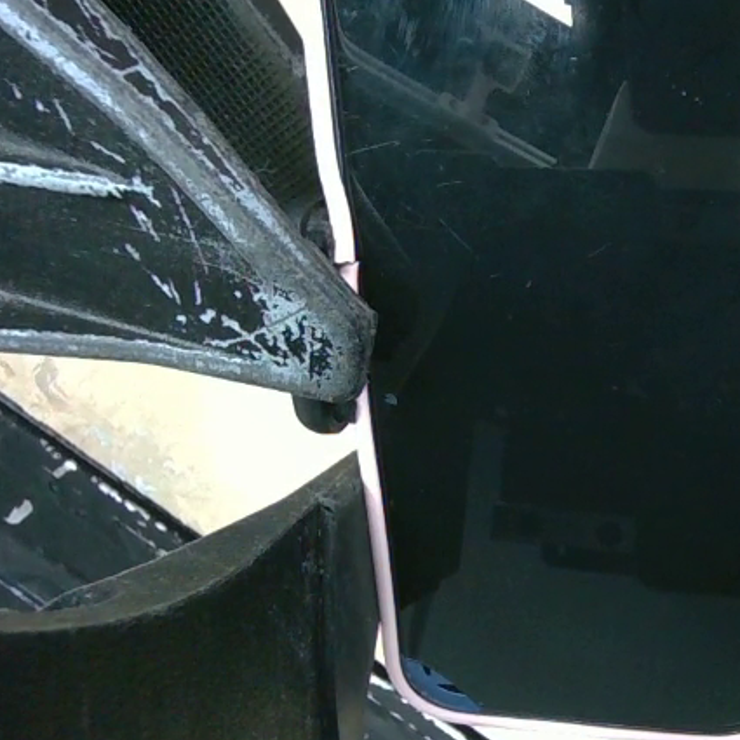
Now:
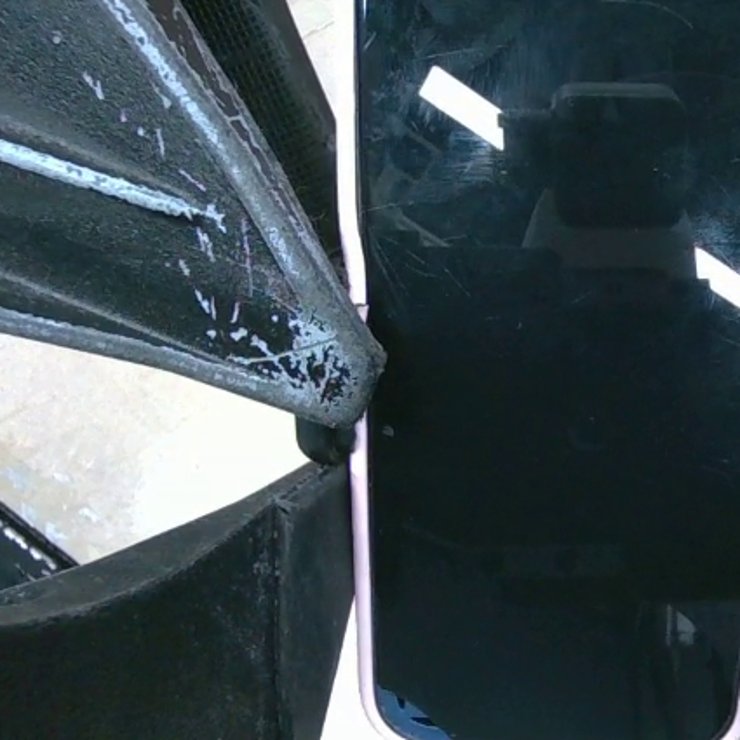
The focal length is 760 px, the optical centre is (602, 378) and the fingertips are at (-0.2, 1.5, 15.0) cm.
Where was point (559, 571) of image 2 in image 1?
[601, 544]
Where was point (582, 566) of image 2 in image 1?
[625, 541]
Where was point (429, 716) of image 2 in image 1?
[455, 683]
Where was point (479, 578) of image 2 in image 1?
[520, 537]
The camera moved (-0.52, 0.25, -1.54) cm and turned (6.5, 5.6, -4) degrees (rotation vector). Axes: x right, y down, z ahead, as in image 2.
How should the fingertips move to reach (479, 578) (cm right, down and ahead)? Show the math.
Same point in image 1: (520, 537)
Lens distortion: small
Corrected for the turn = (520, 537) rotated by (-6.5, -5.6, 4) degrees = (425, 624)
Shift in x = 425 - 479 = -54 px
Pixels from centre = 425 - 602 = -177 px
Depth = (focal length × move right - pixels from centre × move ahead) / shift = (760 × (-0.52) - (-177) × (-1.54)) / (-54) = (-395.2 - 272.58) / (-54) = -667.78 / (-54) = 12.4 cm
Right of the camera = (x - centre x) × depth / focal length = (479 - 602) × 12.4 / 760 = -2.0 cm
Down from the camera = (y - centre y) × depth / focal length = (578 - 378) × 12.4 / 760 = 3.3 cm
From the fingertips = (right, down, depth) - fingertips = (-2.0, 3.3, 12.4) - (-0.2, 1.5, 15.0) = (-1.8, 1.8, -2.6) cm
Would closing now pinch that exact spot? maybe
